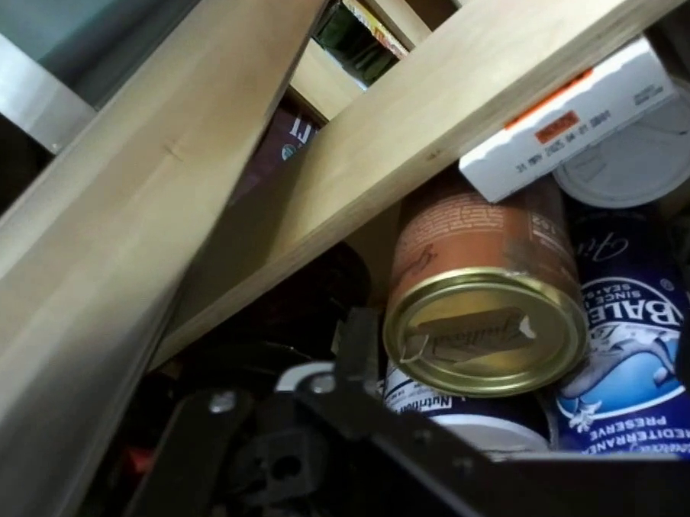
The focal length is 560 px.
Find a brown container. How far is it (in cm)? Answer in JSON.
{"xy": [485, 317], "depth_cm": 20.5}
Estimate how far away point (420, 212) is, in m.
0.228
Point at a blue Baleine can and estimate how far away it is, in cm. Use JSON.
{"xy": [627, 409], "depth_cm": 20.8}
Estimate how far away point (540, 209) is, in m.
0.220
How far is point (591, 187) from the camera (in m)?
0.247
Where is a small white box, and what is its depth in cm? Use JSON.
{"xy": [623, 87], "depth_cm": 17.5}
